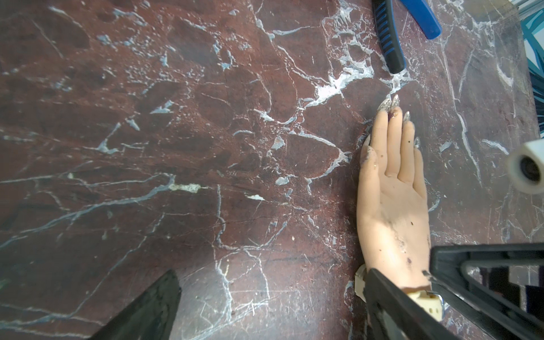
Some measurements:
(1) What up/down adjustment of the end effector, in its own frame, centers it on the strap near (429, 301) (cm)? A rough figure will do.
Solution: Down by 7 centimeters.
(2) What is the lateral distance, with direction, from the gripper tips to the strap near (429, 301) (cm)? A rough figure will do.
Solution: Right by 13 centimeters.
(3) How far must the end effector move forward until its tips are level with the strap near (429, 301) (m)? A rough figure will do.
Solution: 0.03 meters.
